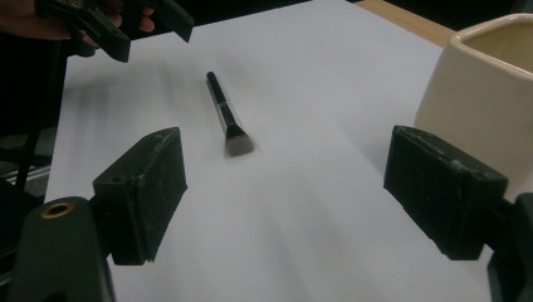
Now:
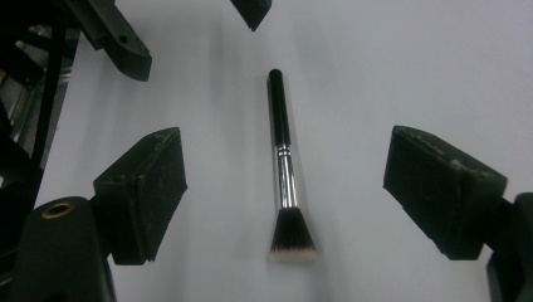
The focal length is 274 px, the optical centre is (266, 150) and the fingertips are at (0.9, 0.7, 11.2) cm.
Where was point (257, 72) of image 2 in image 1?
[197, 79]
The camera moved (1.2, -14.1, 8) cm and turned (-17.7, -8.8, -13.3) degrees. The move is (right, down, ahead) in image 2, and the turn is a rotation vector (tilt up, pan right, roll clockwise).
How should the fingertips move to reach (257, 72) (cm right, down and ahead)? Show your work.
In image 1: (197, 79)
Lens distortion: small
Corrected for the turn = (197, 79) rotated by (17.7, 8.8, 13.3) degrees = (264, -31)
Shift in y = -31 - 72 = -103 px
Pixels from centre = -31 - 150 = -181 px
Depth = (focal length * move down - pixels from centre * move ahead) / shift = (274 * (-14.1) - (-181) * 8) / (-103) = (-3863.4 - (-1448)) / (-103) = -2415.4 / (-103) = 23.5 cm
Right of the camera = (x - centre x) * depth / focal length = (257 - 266) * 23.5 / 274 = -0.8 cm
Down from the camera = (y - centre y) * depth / focal length = (72 - 150) * 23.5 / 274 = -6.7 cm
From the fingertips = (right, down, depth) - fingertips = (-0.8, -6.7, 23.5) - (0.9, 0.7, 11.2) = (-1.7, -7.4, 12.3) cm
Would the fingertips close on that exact spot? no
